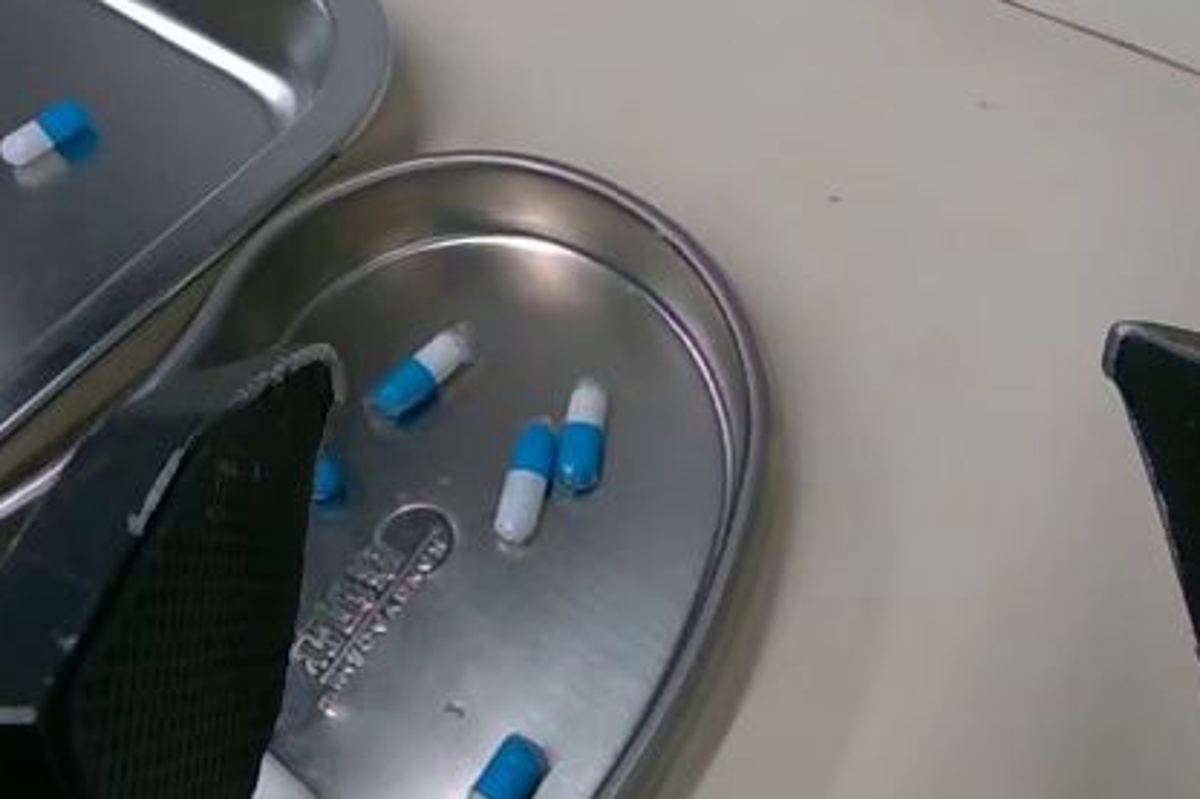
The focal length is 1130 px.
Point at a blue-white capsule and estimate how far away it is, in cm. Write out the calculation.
Pixel: (581, 439)
Edges: (577, 492), (588, 380)
Span in the image = sqrt((588 - 577)^2 + (492 - 380)^2) = 113 px
Physical span: about 2.1 cm
Distance = focal length * physical span / span in the image = 1130 * 2.1 / 113 = 21.0 cm
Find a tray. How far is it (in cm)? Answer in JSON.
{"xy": [223, 53], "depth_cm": 27.4}
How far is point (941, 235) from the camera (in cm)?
23.3
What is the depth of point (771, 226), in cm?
23.4
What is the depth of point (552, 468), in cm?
20.2
